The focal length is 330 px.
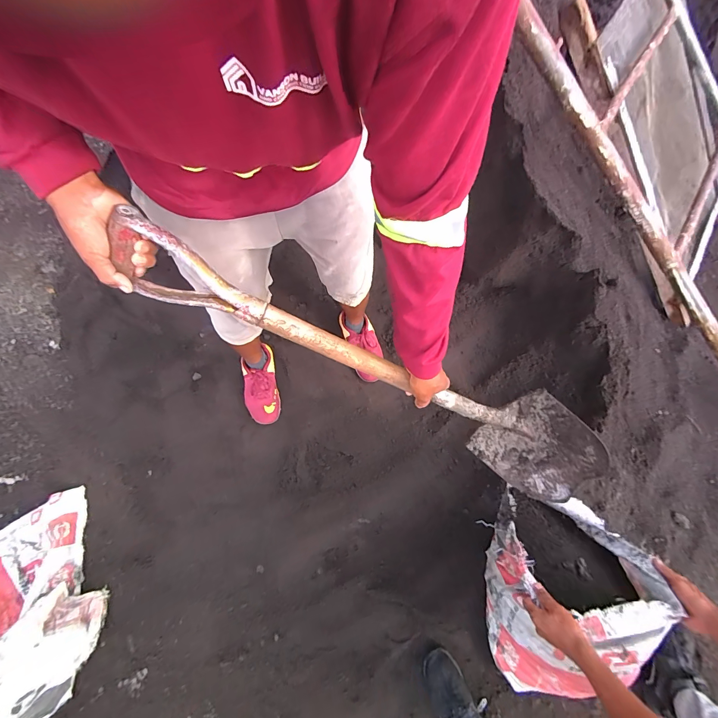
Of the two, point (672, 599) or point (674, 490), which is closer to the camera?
point (672, 599)

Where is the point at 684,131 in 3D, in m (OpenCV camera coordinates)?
(1.182, -0.827, 1.207)

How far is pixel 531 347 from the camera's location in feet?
3.787

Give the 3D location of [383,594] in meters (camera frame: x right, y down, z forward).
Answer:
(0.073, 0.703, 0.992)

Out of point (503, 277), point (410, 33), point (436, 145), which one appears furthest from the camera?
point (503, 277)

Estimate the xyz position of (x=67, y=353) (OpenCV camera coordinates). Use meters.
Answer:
(-1.143, -0.023, 1.302)

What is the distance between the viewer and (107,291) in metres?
1.292

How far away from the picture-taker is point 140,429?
1.157m

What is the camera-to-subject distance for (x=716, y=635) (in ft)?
2.057

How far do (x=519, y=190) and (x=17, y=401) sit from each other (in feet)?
6.113

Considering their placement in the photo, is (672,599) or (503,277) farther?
(503,277)

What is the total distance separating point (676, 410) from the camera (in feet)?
3.933

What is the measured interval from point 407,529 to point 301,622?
40.6 cm

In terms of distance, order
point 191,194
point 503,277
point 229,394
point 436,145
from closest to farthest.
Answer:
1. point 436,145
2. point 191,194
3. point 503,277
4. point 229,394

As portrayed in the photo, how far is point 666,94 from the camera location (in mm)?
1121

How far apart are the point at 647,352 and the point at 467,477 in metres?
0.790

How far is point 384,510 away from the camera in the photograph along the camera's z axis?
3.563ft

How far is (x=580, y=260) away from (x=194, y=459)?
1.416 metres

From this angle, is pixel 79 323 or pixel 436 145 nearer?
pixel 436 145

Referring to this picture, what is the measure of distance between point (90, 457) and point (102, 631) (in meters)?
0.516

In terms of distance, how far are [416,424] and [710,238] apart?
4.881 ft

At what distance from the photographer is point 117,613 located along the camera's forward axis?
98.8 centimetres

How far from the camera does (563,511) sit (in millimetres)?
858
